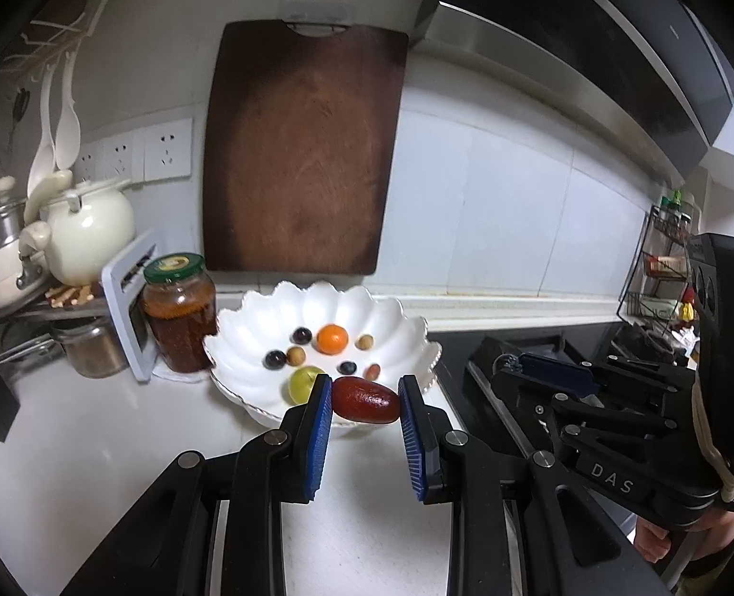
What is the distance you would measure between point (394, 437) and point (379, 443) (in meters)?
0.019

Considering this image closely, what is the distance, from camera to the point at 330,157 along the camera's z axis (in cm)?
36.3

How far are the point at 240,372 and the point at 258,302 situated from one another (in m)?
0.116

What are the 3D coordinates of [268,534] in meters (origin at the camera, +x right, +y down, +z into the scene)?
(-0.019, 0.046, 0.041)

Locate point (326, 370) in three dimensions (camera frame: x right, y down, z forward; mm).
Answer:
(-53, 95, 373)

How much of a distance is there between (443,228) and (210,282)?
37.2cm

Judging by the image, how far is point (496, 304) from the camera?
56.1cm

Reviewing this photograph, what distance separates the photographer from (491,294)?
1.858 ft

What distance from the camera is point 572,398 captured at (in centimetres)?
11.0

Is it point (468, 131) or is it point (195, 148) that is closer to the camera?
point (195, 148)

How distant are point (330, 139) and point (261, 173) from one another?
0.103 m

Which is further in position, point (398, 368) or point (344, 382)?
point (398, 368)

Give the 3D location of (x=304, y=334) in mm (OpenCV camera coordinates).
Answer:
(-89, 51, 408)

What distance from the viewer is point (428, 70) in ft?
1.123

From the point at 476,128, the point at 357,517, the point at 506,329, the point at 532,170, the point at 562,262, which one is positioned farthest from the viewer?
the point at 562,262

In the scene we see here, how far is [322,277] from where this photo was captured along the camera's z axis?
18.67 inches

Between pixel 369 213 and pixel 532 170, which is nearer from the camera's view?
pixel 369 213

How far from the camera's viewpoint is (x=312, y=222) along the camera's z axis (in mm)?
400

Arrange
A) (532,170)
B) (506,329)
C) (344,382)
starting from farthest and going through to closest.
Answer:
(506,329)
(532,170)
(344,382)

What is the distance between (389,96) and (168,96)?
1.079 ft

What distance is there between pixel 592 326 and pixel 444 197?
1.734ft

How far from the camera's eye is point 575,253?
1.855ft

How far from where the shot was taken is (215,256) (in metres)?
0.391
